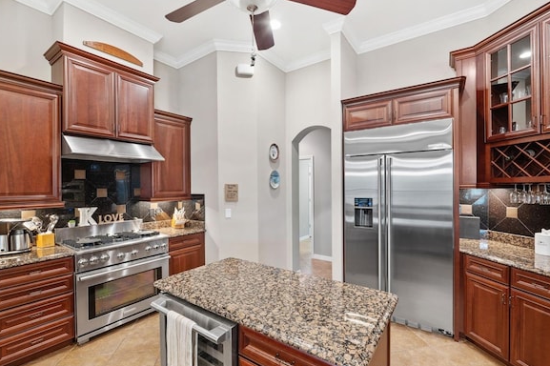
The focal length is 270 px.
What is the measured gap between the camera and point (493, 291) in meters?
2.28

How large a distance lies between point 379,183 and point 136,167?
314 cm

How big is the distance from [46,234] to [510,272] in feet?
13.9

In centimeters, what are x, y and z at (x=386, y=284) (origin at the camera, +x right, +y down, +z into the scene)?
(124, 113, 293)

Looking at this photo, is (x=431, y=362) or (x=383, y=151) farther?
(x=383, y=151)

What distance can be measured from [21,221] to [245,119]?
8.65ft

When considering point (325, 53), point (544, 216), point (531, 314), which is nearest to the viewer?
point (531, 314)

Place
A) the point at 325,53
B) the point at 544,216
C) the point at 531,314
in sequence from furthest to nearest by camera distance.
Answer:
the point at 325,53
the point at 544,216
the point at 531,314

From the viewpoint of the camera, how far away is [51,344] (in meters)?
2.37

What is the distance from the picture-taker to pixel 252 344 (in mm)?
1279

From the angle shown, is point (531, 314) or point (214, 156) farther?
point (214, 156)

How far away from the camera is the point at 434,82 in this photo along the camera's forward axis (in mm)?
2700

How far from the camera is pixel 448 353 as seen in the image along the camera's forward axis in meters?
2.42

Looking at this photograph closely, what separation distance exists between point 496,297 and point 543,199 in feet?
3.18

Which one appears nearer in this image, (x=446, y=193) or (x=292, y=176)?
(x=446, y=193)

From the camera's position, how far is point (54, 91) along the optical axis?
2580 mm

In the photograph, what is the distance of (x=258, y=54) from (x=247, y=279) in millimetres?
3254

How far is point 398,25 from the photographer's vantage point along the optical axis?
10.6 feet

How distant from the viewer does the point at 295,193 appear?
441 centimetres

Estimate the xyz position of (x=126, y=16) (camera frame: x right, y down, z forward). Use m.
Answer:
(-1.71, -1.91, 3.11)

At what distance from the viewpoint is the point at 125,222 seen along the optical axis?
11.2ft

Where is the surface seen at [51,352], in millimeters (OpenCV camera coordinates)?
(-2042, 1552, 2425)

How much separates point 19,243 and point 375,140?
3.65 m
